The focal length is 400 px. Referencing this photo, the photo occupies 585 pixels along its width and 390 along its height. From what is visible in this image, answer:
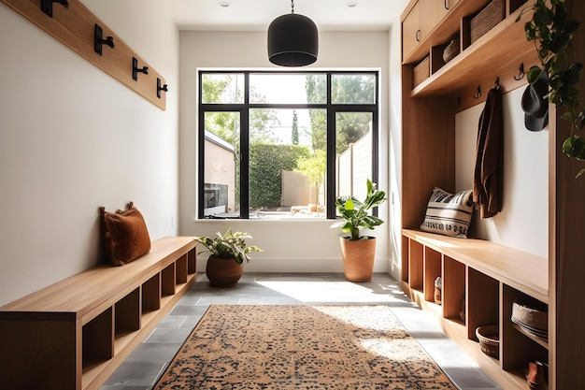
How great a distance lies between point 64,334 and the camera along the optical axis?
5.76ft

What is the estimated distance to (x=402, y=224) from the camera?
12.9ft

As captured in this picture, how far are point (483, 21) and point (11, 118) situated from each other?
8.77 ft

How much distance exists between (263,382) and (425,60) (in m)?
2.95

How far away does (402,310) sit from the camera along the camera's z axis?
133 inches

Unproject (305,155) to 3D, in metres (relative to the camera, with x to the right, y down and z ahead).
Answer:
(0.16, -0.49, 5.02)

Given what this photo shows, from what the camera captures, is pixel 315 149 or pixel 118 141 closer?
pixel 118 141

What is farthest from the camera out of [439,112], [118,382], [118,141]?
[439,112]

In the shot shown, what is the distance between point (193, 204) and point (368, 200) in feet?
6.78

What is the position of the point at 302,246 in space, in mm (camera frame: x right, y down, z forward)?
(119, 622, 4879)

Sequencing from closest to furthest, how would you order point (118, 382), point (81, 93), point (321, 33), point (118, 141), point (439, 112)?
point (118, 382) → point (81, 93) → point (118, 141) → point (439, 112) → point (321, 33)

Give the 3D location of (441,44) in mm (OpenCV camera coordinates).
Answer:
(1239, -1251, 3354)

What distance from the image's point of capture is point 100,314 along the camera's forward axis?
220 cm

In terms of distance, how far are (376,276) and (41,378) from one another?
357 centimetres

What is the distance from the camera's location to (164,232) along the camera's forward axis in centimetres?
431

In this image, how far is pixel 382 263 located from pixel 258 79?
8.93 feet

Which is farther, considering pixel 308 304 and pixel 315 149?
pixel 315 149

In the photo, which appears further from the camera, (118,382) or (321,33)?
(321,33)

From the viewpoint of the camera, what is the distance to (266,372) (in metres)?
2.21

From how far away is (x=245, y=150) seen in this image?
496 cm

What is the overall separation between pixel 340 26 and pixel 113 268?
3.63m

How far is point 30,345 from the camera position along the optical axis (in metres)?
1.76

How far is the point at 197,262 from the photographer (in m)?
4.82
